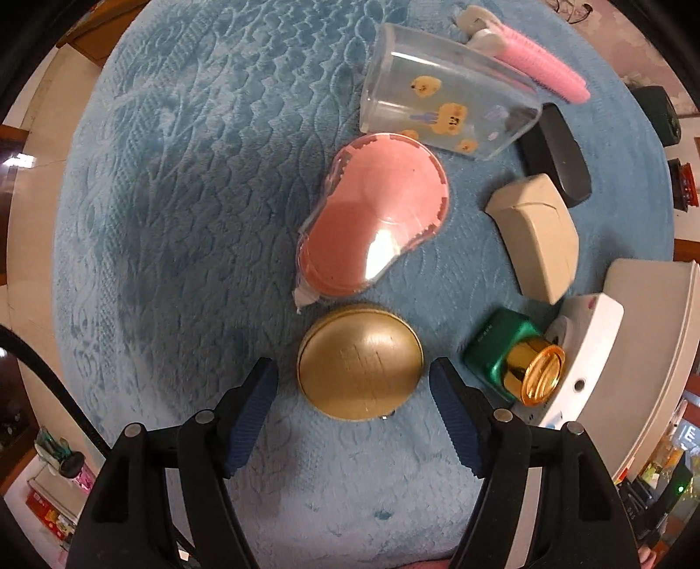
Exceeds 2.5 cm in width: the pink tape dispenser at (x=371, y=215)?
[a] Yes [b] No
[a]
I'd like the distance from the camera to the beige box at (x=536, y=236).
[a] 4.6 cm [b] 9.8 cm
[b]
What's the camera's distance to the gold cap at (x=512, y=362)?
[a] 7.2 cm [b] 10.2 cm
[b]
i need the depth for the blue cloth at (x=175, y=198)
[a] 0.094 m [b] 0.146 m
[a]
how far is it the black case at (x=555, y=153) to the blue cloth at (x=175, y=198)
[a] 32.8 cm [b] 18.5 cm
[b]
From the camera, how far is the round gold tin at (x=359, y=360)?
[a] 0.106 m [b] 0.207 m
[a]
